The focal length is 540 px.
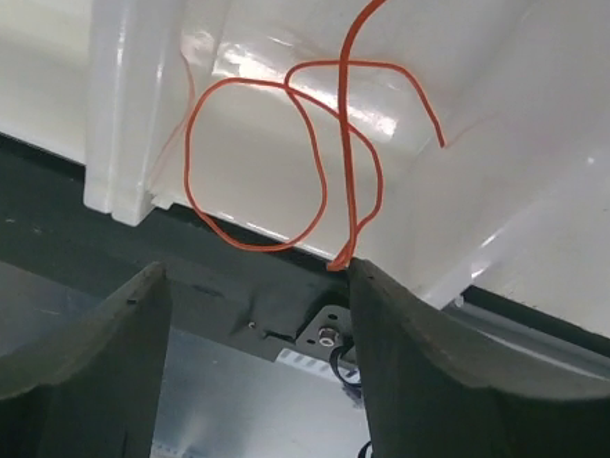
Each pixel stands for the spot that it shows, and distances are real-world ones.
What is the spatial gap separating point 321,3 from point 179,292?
23.8cm

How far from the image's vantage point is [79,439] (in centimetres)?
7.5

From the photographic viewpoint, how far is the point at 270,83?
0.222 metres

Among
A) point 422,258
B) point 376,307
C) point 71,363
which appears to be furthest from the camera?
point 422,258

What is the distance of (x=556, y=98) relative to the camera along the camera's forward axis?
0.150 meters

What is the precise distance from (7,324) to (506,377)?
1.702ft

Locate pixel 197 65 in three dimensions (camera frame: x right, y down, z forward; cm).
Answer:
(-3.6, -5.5, 17.7)

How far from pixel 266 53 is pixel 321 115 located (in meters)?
0.036

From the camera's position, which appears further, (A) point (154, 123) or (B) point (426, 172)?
(B) point (426, 172)

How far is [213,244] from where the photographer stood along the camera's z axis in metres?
0.322

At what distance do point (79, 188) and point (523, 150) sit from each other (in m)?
0.245

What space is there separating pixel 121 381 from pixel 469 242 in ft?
0.371

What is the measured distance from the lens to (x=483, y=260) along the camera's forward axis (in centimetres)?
16.8

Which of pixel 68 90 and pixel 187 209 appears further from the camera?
pixel 187 209

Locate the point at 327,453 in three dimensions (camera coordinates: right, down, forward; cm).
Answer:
(2.2, 22.9, 56.3)

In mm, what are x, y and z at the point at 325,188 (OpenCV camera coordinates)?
(9, -19, 250)

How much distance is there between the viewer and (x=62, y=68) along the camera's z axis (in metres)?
0.230

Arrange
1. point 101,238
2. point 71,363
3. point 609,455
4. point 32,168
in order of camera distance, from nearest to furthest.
1. point 609,455
2. point 71,363
3. point 32,168
4. point 101,238

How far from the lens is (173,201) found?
0.236 meters

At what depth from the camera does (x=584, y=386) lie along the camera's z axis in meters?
0.066

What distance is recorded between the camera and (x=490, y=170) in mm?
172

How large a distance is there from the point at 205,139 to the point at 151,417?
144mm

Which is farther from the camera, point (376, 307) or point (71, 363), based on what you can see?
point (376, 307)
